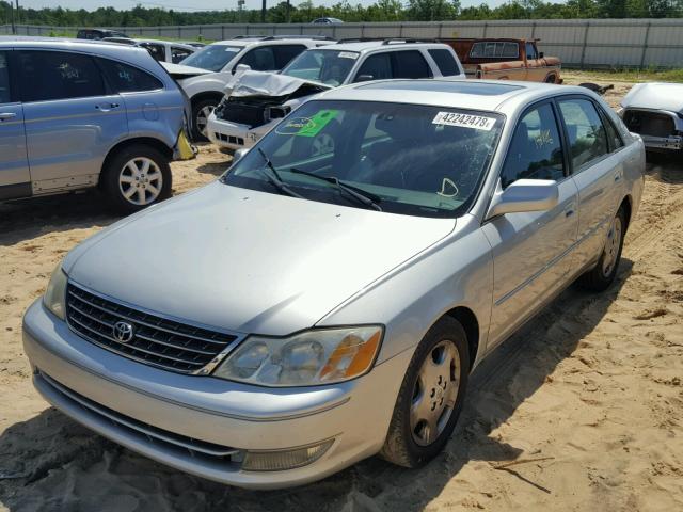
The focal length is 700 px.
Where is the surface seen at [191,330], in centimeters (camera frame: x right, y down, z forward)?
(-59, 29, 273)

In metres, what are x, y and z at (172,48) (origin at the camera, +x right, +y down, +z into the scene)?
(-3.98, -4.89, 16.38)

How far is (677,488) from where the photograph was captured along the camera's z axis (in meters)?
3.25

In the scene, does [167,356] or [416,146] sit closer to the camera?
[167,356]

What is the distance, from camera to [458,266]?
3.24m

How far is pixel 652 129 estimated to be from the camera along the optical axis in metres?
10.3

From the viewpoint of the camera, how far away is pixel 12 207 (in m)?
7.62

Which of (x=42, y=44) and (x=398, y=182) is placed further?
(x=42, y=44)

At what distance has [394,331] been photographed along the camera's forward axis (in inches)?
110

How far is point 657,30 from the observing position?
35.3 meters

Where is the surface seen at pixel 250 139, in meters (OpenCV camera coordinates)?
(-1.26, -1.61, 9.59)

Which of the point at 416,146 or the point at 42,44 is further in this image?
the point at 42,44

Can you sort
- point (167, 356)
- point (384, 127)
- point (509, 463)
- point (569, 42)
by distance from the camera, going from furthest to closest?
point (569, 42), point (384, 127), point (509, 463), point (167, 356)

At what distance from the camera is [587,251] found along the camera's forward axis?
16.0 feet

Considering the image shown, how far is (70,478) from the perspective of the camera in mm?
3098

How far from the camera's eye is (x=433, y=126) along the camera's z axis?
3.94m

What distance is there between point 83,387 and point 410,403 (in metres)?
1.38

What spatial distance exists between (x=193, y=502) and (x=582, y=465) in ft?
6.08

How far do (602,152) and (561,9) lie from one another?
57882 millimetres

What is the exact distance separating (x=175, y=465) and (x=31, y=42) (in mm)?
5323

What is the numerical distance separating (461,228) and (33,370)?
2.16 meters

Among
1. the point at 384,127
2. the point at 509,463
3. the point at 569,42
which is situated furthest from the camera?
the point at 569,42

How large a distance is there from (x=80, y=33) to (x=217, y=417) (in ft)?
77.5
